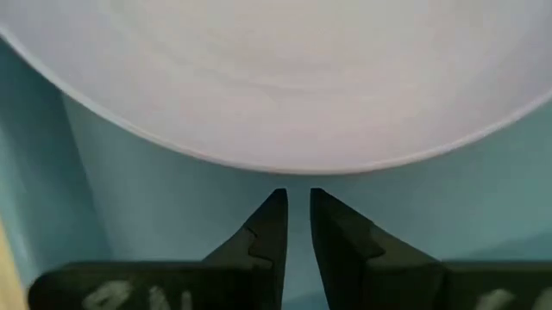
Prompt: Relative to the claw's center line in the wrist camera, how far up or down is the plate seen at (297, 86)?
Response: Just 4.3 centimeters up.

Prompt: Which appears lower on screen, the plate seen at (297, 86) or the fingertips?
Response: The fingertips are lower in the image.

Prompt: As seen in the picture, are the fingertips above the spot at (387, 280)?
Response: Yes.

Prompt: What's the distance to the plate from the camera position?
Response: Roughly 10.7 centimeters from the viewpoint.

